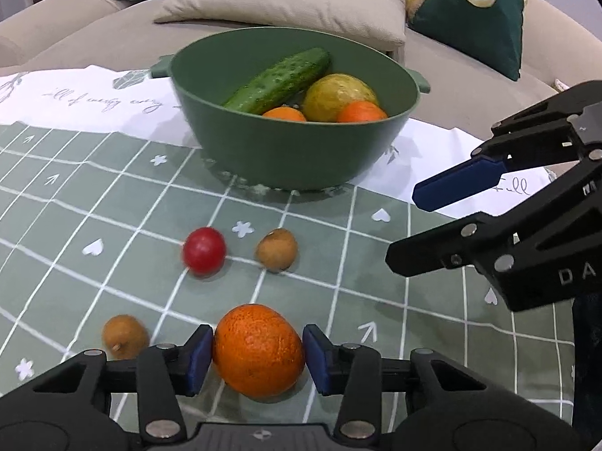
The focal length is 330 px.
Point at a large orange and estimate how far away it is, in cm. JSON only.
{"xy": [258, 353], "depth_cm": 13.6}
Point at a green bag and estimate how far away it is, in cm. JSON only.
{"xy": [473, 10], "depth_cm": 40.5}
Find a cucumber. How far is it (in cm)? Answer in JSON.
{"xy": [293, 74], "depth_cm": 26.2}
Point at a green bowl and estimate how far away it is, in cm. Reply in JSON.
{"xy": [282, 154], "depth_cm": 19.2}
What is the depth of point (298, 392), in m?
0.165
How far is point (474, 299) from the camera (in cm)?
20.1
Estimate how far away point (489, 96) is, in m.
0.396
